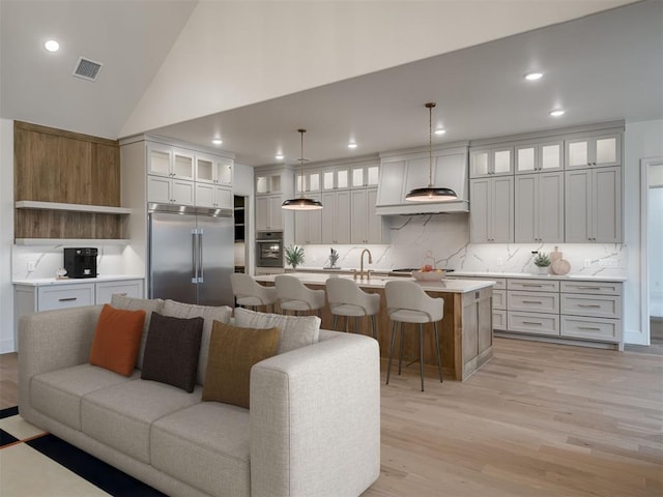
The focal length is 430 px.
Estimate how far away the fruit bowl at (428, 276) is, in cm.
438.3
